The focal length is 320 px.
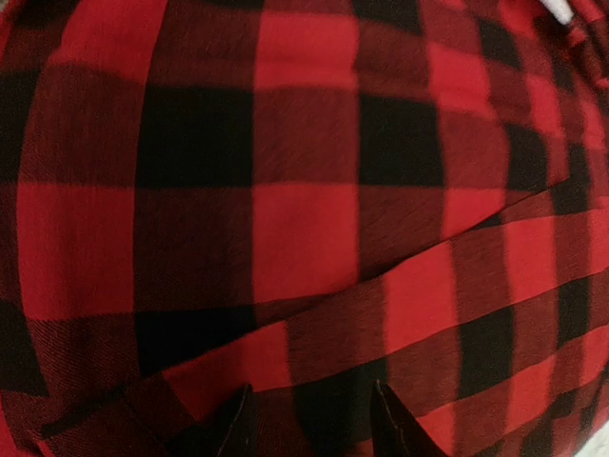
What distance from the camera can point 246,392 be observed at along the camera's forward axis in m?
0.086
